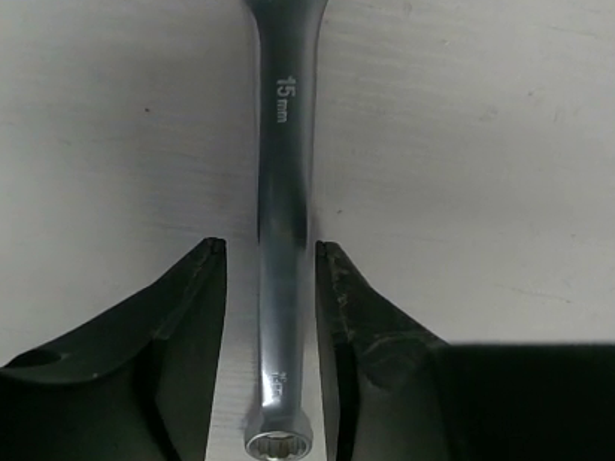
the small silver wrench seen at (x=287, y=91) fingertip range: 0.042 metres.
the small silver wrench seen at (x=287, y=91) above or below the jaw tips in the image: Above.
